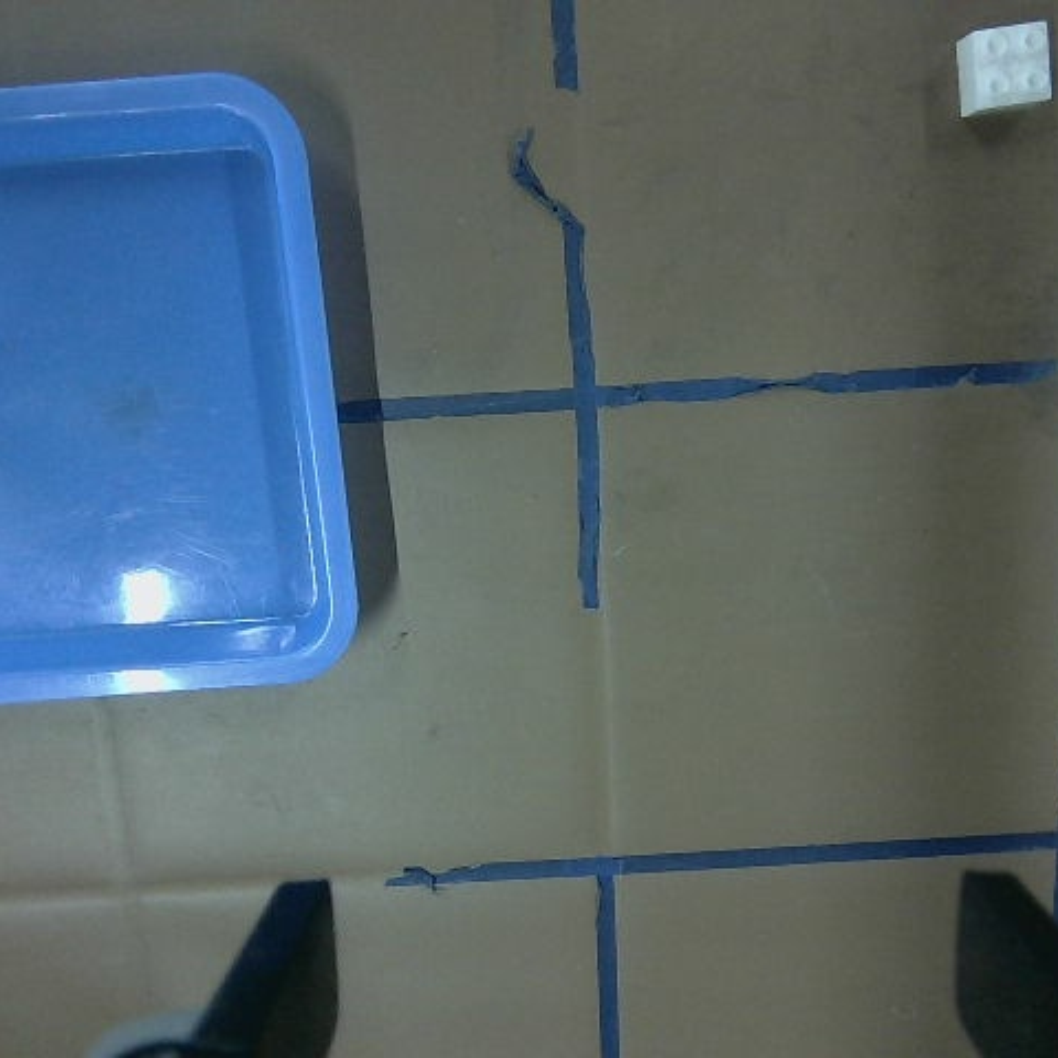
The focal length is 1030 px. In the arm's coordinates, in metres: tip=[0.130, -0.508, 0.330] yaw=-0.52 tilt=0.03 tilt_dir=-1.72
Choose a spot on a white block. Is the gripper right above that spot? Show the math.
White block: at (1003, 60)
Going straight down, the gripper lands at: (583, 554)
Gap right in the picture ≈ 0.177 m
Gap up in the picture ≈ 0.210 m
Picture right, in the arm's axes = (cos(yaw), sin(yaw)) = (cos(-0.52), sin(-0.52)) = (0.868, -0.497)
Picture up, in the arm's axes = (-sin(yaw), cos(yaw)) = (0.497, 0.868)
Move = gap right · picture right + gap up · picture up = 0.177 · (0.868, -0.497) + 0.210 · (0.497, 0.868) = (0.258, 0.094) m
Goal = tip + move = (0.130, -0.508) + (0.258, 0.094) = (0.388, -0.414) m
Length of the move = √(0.258² + 0.094²) = 0.275 m
Lined up (within 0.02 m)? 0.275 ≥ 0.02, so no
